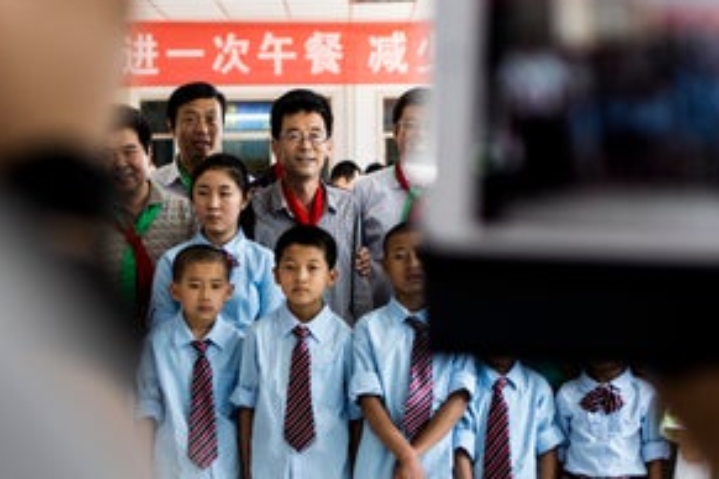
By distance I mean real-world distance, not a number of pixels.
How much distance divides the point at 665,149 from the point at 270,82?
41.9 feet

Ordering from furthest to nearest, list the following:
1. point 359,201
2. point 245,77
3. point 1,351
point 245,77 > point 359,201 > point 1,351

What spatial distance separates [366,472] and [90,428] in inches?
130

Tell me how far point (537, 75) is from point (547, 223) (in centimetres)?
5

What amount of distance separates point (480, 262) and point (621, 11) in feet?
0.34

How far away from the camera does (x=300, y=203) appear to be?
4.48m

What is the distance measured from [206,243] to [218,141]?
1.15 m

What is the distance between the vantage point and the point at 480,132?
0.52 metres

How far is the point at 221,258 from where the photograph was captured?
373 centimetres

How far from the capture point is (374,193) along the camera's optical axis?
4.66 metres

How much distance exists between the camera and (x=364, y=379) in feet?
11.5

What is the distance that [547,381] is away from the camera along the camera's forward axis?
11.9 feet

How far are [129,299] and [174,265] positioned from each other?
3.45 m

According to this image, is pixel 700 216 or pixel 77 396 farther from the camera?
pixel 700 216

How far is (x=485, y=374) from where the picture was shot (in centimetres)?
357

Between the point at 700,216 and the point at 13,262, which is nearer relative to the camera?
the point at 13,262

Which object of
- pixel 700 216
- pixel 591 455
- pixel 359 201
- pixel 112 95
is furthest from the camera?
pixel 359 201

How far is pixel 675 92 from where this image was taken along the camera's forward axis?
517mm

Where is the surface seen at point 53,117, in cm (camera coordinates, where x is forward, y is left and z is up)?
(30, 6, 3)

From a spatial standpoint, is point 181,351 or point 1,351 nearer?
point 1,351

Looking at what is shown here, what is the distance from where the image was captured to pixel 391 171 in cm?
475

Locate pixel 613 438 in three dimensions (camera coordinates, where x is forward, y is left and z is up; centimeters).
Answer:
(352, -64, -50)

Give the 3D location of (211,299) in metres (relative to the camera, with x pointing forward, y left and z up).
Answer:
(3.65, 0.39, -0.16)
